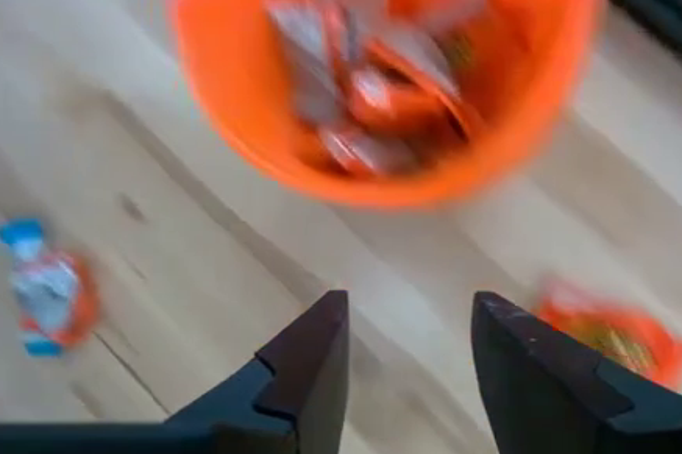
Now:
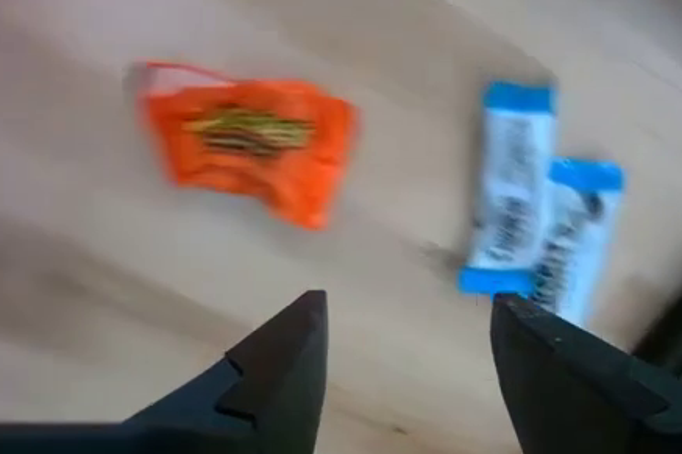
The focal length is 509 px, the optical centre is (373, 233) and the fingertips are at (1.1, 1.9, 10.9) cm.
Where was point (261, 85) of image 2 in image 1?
[620, 311]
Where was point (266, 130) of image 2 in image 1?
[617, 343]
